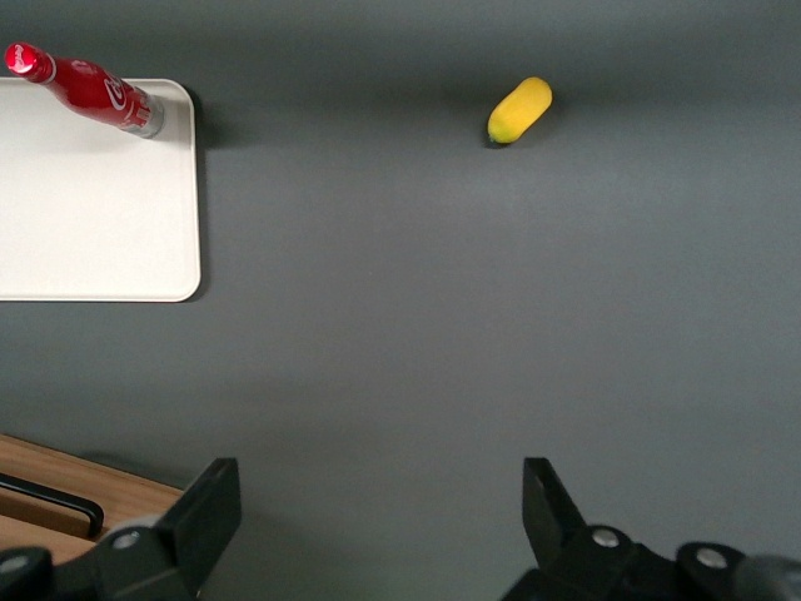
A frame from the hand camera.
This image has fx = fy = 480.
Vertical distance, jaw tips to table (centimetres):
45.9
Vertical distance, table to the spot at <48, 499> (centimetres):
13.1
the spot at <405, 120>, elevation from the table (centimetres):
0.0
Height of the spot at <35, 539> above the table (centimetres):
18.0
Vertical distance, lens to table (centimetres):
60.6
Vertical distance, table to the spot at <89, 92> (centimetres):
12.9
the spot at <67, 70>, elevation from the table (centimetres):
15.2
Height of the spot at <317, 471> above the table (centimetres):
0.0
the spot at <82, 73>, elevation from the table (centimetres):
13.6
